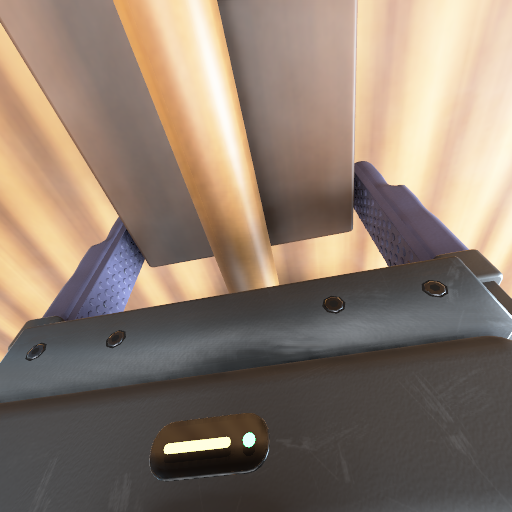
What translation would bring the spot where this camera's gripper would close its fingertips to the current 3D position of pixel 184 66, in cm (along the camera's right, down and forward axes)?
(-1.0, -1.7, -8.3)

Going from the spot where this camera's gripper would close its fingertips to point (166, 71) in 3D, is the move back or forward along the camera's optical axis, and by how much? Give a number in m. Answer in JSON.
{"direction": "back", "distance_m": 0.083}

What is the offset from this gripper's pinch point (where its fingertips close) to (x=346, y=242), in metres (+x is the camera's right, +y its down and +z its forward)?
(0.076, 0.018, 0.065)

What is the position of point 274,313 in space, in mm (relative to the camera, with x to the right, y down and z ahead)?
(4, 13, 62)

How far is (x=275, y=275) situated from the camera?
12.5 cm

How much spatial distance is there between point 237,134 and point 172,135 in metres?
0.02

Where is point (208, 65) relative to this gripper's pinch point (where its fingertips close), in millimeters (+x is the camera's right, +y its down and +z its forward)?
(-5, -18, -81)

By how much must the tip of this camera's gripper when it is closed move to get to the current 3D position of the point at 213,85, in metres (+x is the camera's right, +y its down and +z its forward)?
(-0.004, -0.015, -0.079)

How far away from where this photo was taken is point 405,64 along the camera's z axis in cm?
14.2

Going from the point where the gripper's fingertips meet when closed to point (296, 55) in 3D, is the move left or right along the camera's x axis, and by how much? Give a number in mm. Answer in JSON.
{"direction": "right", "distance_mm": 19}

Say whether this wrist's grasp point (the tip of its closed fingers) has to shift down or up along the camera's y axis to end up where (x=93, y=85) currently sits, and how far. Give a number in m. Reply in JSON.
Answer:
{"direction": "up", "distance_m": 0.026}

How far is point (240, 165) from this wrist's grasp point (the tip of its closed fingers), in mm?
64

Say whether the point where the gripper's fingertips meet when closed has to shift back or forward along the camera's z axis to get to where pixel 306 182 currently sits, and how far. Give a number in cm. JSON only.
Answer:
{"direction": "back", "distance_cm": 3.8}

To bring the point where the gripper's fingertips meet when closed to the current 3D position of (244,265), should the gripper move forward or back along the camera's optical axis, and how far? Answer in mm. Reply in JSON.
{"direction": "back", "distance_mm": 42}

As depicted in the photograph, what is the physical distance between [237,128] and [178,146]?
0.058 ft

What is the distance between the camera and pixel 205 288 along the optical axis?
0.24 meters

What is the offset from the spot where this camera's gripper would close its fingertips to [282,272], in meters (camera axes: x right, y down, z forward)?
(0.029, 0.042, 0.083)

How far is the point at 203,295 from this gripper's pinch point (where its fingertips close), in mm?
123

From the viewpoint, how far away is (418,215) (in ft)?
0.32

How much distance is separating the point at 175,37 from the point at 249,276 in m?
0.08
